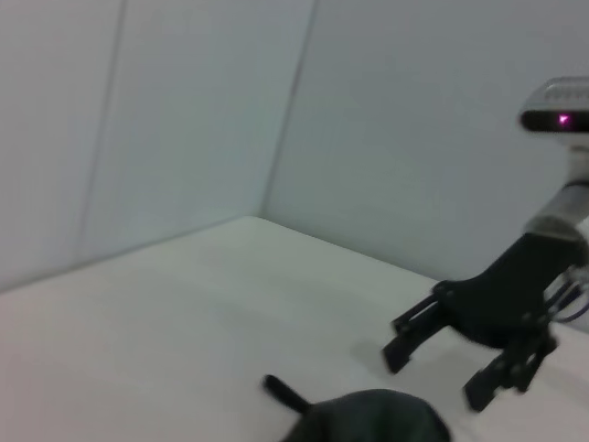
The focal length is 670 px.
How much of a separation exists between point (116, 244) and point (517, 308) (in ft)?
1.28

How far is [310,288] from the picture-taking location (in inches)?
28.62

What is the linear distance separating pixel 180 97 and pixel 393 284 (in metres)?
0.34

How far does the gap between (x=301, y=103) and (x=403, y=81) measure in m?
0.14

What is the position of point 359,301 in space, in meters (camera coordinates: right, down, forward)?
(0.070, 0.087, 0.728)

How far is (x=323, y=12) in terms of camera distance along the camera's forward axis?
0.88 metres

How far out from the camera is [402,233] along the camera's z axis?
89.0 centimetres

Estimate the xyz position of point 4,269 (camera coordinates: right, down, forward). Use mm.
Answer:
(-234, 39, 539)

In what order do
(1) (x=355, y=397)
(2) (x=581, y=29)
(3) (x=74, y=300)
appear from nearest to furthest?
(1) (x=355, y=397) → (3) (x=74, y=300) → (2) (x=581, y=29)

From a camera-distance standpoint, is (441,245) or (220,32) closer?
(220,32)

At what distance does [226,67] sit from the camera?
0.73 m

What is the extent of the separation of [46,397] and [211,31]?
40.5cm

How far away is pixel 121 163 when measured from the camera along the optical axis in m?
0.63

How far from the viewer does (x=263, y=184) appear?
94.5cm

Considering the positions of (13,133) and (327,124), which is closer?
(13,133)

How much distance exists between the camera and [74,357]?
475mm

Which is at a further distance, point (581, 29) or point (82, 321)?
point (581, 29)

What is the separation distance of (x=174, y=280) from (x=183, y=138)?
156 millimetres

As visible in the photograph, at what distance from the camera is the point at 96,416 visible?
419 millimetres

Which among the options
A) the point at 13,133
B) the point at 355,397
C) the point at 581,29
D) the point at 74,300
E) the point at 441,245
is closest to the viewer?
the point at 355,397

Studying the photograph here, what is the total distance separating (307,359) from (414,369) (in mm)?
104

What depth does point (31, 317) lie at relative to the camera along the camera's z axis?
514 millimetres

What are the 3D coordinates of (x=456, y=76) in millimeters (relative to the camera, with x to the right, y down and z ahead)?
(196, -176, 828)
